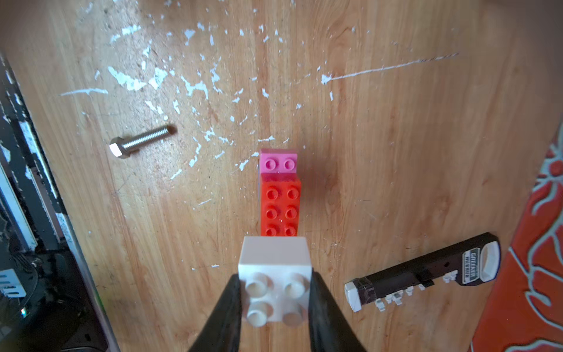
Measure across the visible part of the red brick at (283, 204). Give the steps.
True size ≈ 3.2 cm
Edge pixels: (260, 204), (299, 204)
Size in pixels = 299 − 260 = 39 px
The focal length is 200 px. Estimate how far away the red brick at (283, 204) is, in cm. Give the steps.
Depth = focal length × true size / size in pixels = 200 × 3.2 / 39 = 16.4 cm
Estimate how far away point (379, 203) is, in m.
0.307
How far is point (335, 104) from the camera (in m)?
0.256
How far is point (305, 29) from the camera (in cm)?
22.7
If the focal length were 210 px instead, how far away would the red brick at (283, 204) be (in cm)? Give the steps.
Depth = focal length × true size / size in pixels = 210 × 3.2 / 39 = 17.2 cm
